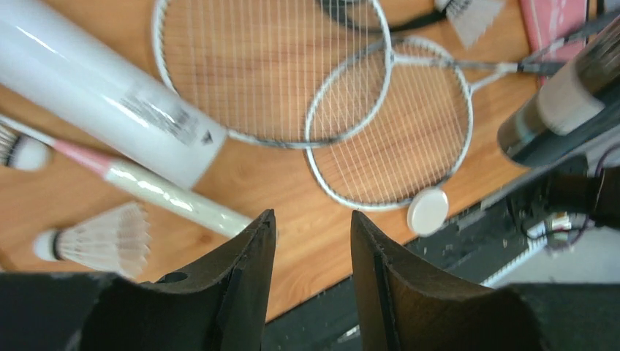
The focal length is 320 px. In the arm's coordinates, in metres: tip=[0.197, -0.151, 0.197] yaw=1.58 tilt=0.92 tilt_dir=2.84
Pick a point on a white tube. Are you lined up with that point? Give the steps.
White tube: at (61, 69)
Going straight down, the gripper lands at: (243, 188)
Offset right in the picture: about -0.135 m
Offset up in the picture: about 0.086 m
Picture right, in the arm's axes = (cos(yaw), sin(yaw)) = (cos(1.58), sin(1.58)) = (-0.009, 1.000)
Picture up, in the arm's axes = (-sin(yaw), cos(yaw)) = (-1.000, -0.009)
Move = offset right * picture right + offset up * picture up = -0.135 * (-0.009, 1.000) + 0.086 * (-1.000, -0.009) = (-0.085, -0.136) m
Target = tip + move = (0.197, -0.151) + (-0.085, -0.136) = (0.112, -0.287) m
Length of the move = sqrt((-0.085)^2 + (-0.136)^2) = 0.160 m
Lined up (within 0.02 m)? 0.160 >= 0.02, so no
